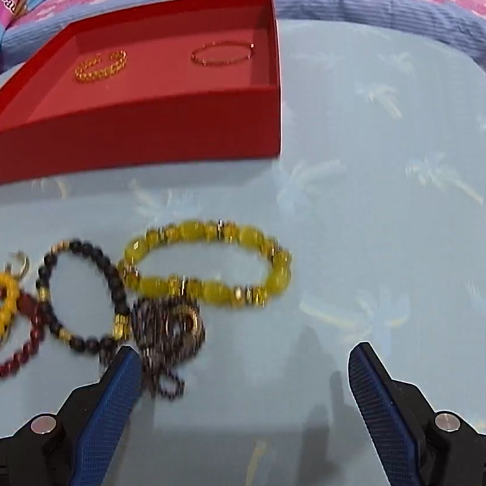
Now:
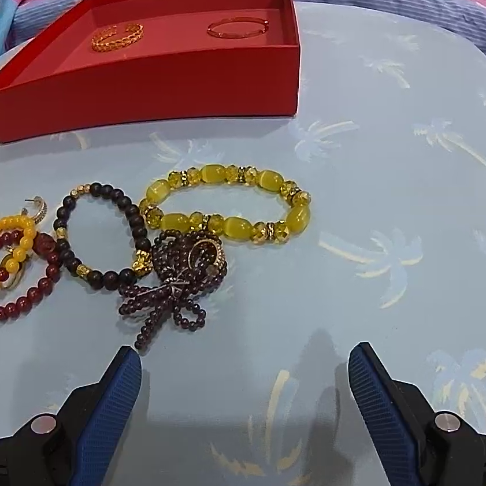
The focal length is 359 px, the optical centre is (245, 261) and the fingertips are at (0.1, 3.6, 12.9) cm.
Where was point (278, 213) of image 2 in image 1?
[258, 273]
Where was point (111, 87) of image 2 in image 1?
[87, 135]
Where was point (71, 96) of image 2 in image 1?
[49, 144]
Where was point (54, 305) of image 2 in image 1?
[39, 366]
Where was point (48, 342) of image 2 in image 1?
[37, 402]
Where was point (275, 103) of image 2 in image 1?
[257, 145]
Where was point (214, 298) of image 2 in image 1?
[192, 367]
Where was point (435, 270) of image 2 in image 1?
[423, 329]
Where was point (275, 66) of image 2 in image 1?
[257, 109]
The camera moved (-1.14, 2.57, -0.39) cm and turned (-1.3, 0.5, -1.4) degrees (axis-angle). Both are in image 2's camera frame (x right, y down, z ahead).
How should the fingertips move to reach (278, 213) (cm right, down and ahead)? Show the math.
Same point in image 1: (258, 273)
Lens distortion: small
With the camera's turn undone = (258, 273) rotated by (1.3, -0.5, 1.4) degrees = (255, 265)
Parallax in y = 265 − 213 = 52 px
Pixels from centre = 265 − 261 = 4 px
Depth = (focal length × move down − pixels from centre × move ahead) ÷ parallax = (359 × 2.57 − 4 × (-0.39)) ÷ 52 = (922.63 − (-1.56)) ÷ 52 = 924.19 ÷ 52 = 17.8 cm
Right of the camera = (x − centre x) × depth ÷ focal length = (278 − 245) × 17.8 ÷ 359 = 1.6 cm
Down from the camera = (y − centre y) × depth ÷ focal length = (213 − 261) × 17.8 ÷ 359 = -2.4 cm
From the fingertips = (right, down, depth) − fingertips = (1.6, -2.4, 17.8) − (0.1, 3.6, 12.9) = (1.5, -6.0, 4.9) cm
Between the fingers? no
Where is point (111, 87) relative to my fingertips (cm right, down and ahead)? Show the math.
Same point in image 1: (87, 135)
Lens distortion: too large to triangulate
Estimated depth ≈ 19.5 cm
Right of the camera ≈ -8.4 cm
Down from the camera ≈ -10.9 cm
From the fingertips = (right, down, depth) − fingertips = (-8.4, -10.9, 19.5) − (0.1, 3.6, 12.9) = (-8.5, -14.5, 6.6) cm
Between the fingers? no
